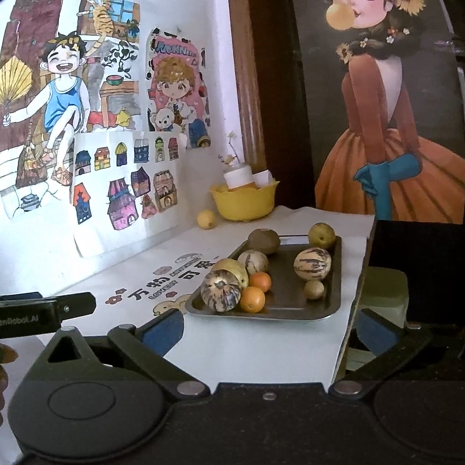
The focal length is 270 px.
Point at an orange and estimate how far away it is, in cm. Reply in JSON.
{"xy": [251, 302], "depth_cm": 31.7}
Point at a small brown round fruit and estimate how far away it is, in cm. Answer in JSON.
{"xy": [313, 288], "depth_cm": 33.3}
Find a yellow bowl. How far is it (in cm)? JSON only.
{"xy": [245, 204], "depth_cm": 71.7}
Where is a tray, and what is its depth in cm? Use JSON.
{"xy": [285, 302], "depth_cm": 34.6}
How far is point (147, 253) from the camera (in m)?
0.583
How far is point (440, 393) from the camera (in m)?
0.046
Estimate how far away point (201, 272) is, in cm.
46.8
